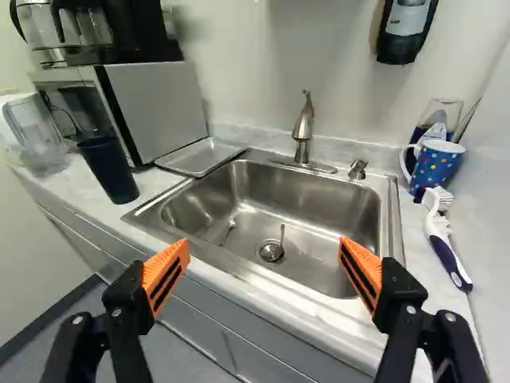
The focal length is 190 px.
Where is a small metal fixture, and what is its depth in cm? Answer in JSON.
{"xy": [358, 169], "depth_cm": 59.7}
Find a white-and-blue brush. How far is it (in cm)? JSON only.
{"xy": [446, 248], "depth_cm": 35.1}
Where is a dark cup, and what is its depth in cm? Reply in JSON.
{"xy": [109, 169], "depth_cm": 45.2}
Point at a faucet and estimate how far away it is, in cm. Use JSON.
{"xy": [303, 131], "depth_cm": 43.2}
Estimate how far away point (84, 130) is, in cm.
72.2
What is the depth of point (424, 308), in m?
0.287
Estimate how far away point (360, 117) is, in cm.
63.0
